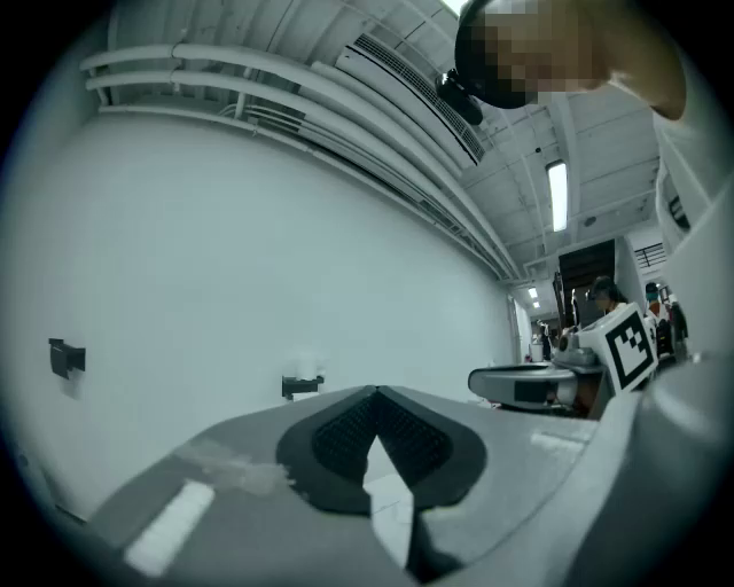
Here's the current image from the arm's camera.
(1) Judging from the image, how far is the point at (403, 337) from the point at (349, 334)? I need it in metres.
Solution: roughly 0.42m
(2) Could you estimate how far the holder at (302, 385) is from the camera? I need it in metres.
Solution: 0.72m or so.
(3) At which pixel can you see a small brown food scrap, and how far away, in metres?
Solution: I can't tell, because I don't see any small brown food scrap.
